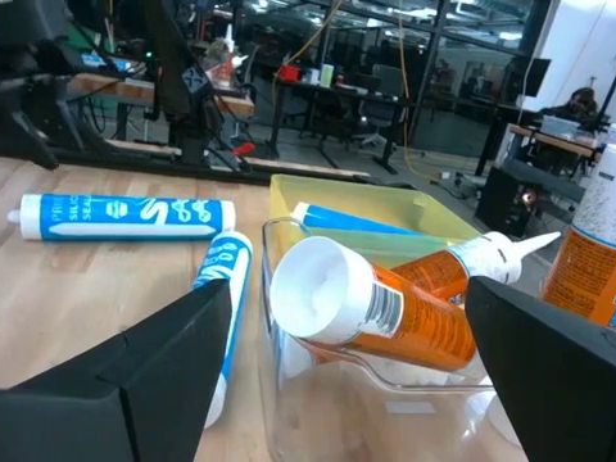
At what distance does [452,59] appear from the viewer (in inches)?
187.64

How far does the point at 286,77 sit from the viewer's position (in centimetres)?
360.9

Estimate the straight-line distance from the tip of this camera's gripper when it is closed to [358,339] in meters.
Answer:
0.095

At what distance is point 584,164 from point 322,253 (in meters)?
3.837

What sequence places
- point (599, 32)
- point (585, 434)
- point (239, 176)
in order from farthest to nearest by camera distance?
point (599, 32)
point (239, 176)
point (585, 434)

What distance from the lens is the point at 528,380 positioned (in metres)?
0.081

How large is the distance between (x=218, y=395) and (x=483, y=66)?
5287 mm

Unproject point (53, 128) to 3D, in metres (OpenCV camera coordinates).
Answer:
(-0.248, -0.100, 0.408)

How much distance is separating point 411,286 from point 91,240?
0.374m

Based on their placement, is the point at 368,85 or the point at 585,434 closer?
the point at 585,434

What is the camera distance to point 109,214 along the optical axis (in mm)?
448

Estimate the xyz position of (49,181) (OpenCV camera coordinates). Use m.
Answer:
(-0.364, -0.070, 0.592)

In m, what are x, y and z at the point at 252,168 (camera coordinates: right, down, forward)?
(-0.102, -0.115, 0.767)

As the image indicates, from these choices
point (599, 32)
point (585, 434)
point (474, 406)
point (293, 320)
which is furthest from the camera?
point (599, 32)

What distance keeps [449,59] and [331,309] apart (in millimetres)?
5275

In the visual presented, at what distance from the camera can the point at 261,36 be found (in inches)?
167.02

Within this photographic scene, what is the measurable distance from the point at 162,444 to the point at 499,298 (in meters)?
0.073

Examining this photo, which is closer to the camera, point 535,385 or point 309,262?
point 535,385

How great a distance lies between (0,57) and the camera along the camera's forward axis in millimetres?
339

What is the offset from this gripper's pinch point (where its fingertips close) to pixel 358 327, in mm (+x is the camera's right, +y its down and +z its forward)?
(10, 27, 82)

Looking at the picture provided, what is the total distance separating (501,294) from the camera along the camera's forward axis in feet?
0.299

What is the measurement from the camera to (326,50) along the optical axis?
434.7 cm

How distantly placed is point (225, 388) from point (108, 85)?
1585 mm

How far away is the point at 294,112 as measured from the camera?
179.42 inches

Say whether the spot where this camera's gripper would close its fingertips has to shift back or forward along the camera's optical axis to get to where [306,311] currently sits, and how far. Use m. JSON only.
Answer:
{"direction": "forward", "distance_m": 0.085}

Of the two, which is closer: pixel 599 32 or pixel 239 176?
pixel 239 176

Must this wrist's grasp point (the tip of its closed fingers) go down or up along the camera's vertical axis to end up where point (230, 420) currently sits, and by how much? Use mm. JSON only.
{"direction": "down", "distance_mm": 108}
